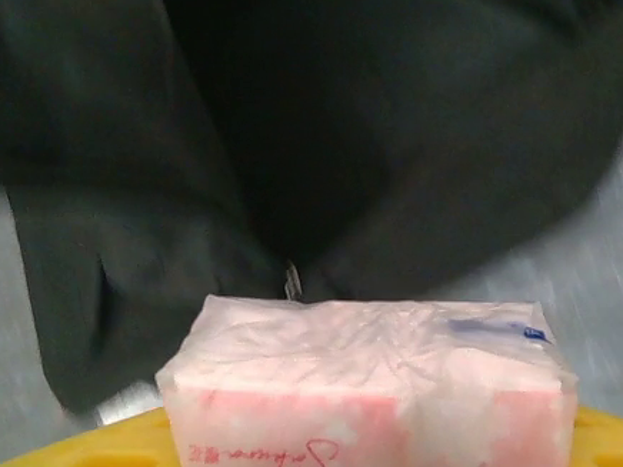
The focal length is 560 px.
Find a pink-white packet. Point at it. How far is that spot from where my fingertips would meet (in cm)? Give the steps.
Where the fingertips would meet: pixel (376, 418), depth ≈ 9.3 cm
Pink-white packet: pixel (342, 427), depth ≈ 6.1 cm
Ahead = object depth - fingertip depth = 6.1 - 9.3 = -3.2 cm
Right of the fingertips ≈ -0.4 cm
Down from the fingertips ≈ -1.1 cm
Distance = √(ahead² + right² + down²) = √((-3.2)² + (-0.4)² + (-1.1)²) = 3.4 cm
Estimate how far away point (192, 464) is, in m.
0.065
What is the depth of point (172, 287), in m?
0.312
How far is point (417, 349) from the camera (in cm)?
6.7
